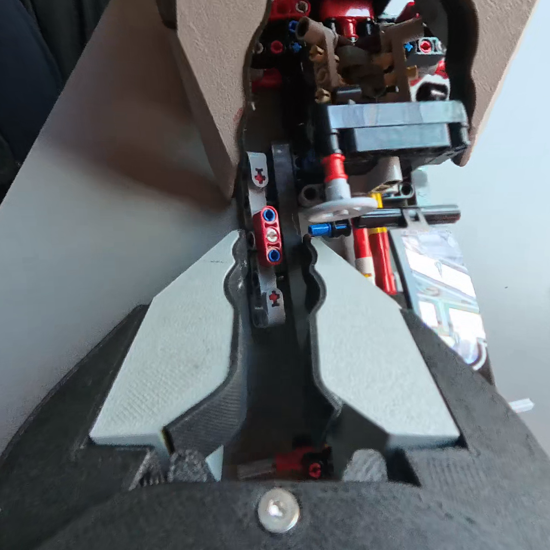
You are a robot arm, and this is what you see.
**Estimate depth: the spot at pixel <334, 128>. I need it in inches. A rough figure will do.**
4 inches.

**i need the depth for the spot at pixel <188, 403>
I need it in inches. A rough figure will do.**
3 inches.

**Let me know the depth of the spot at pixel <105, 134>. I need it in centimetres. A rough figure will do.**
14 centimetres.

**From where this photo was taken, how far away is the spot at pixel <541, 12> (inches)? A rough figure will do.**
8 inches.

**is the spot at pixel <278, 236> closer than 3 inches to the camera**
No.

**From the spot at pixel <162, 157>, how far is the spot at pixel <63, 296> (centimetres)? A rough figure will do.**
7 centimetres.

